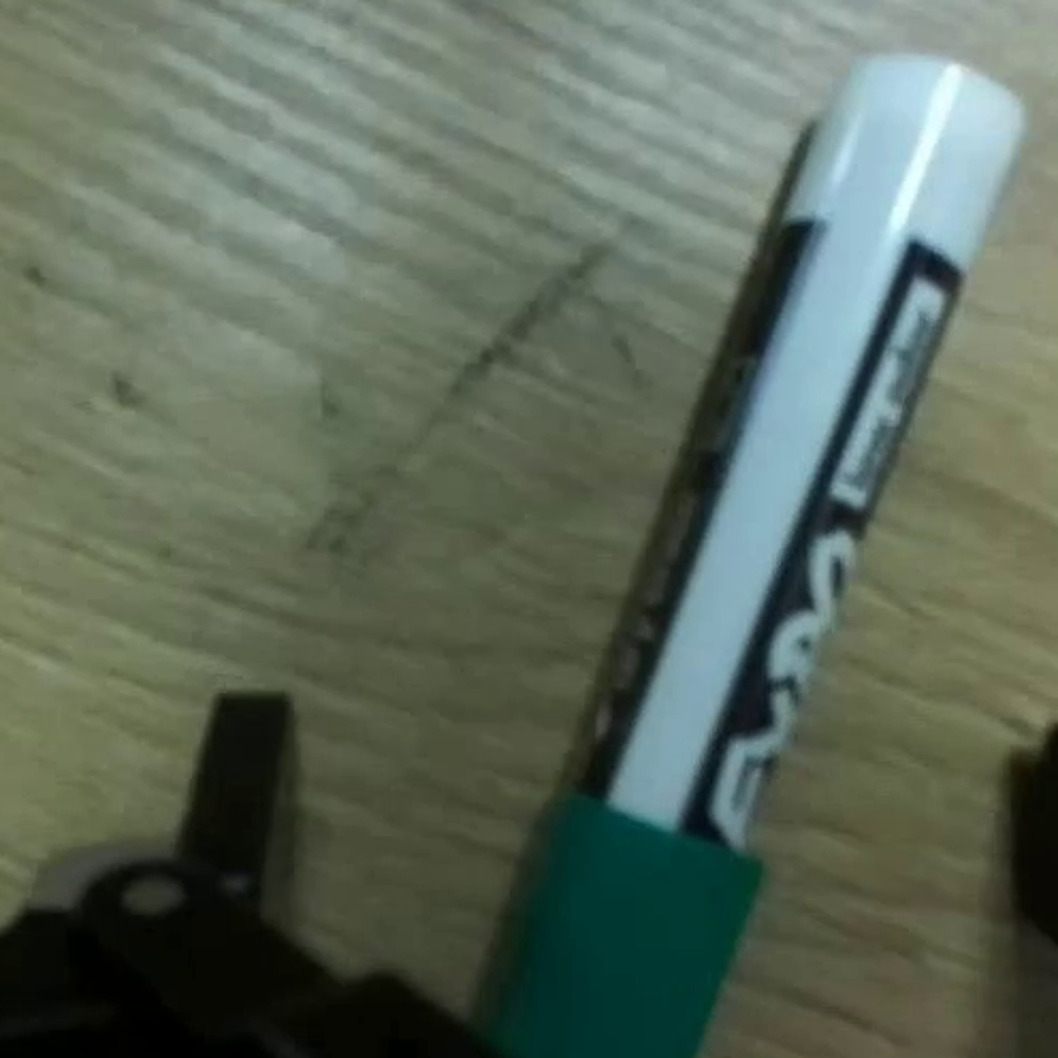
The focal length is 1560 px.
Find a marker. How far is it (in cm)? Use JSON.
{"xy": [636, 888], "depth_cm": 14.1}
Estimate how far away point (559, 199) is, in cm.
15.8
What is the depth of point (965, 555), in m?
0.157
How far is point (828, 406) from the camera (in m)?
0.139
